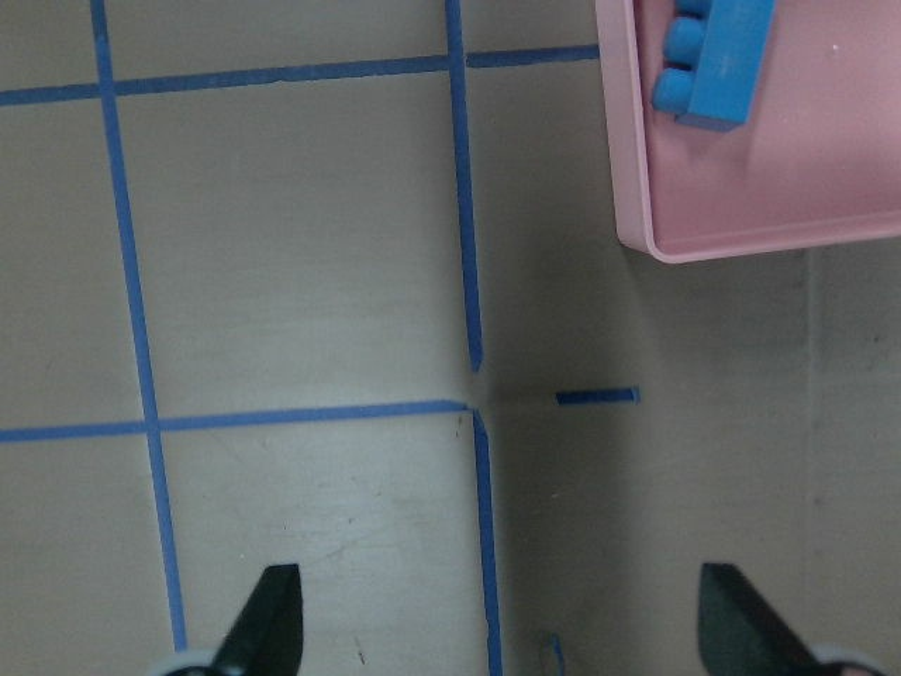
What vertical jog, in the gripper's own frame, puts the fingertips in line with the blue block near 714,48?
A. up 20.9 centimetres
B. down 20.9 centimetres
A
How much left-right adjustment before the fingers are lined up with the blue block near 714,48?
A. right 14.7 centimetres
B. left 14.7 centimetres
A
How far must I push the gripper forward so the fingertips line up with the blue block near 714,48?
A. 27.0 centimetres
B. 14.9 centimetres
A
